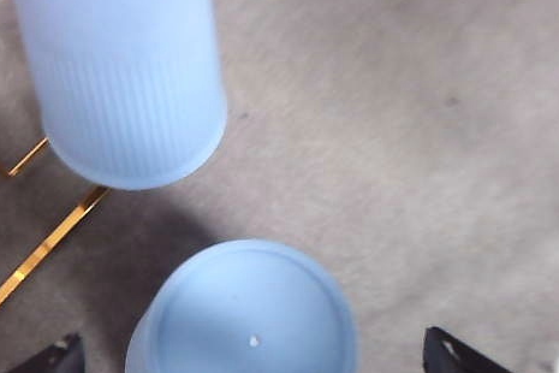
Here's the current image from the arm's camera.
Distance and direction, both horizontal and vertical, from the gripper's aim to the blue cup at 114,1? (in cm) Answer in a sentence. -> The gripper is lined up with the blue cup at 114,1 once it moves 4.2 cm to the left and 7.3 cm up.
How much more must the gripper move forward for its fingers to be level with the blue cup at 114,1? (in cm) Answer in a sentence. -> Counting only the direction the gripper points, the blue cup at 114,1 is ahead of the jaw tips by 6.4 cm.
